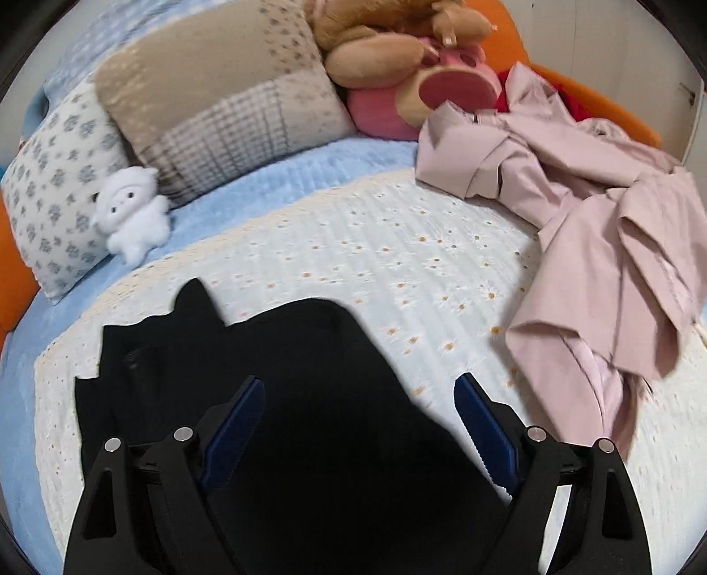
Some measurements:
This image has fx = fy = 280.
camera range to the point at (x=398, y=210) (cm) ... 32.5
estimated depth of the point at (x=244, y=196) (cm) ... 41.4
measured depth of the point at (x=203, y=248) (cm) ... 34.4
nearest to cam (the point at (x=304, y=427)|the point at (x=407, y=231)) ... point at (x=304, y=427)
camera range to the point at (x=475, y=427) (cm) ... 8.6
